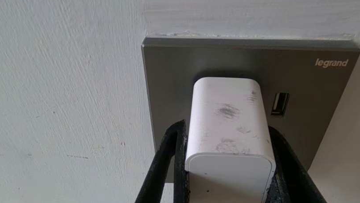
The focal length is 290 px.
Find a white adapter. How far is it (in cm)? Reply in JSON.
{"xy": [229, 127], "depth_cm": 10.2}
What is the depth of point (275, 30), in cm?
11.4
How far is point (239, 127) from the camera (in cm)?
10.2
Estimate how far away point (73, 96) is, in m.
0.141
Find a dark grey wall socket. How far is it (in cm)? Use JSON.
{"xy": [312, 95], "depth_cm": 12.5}
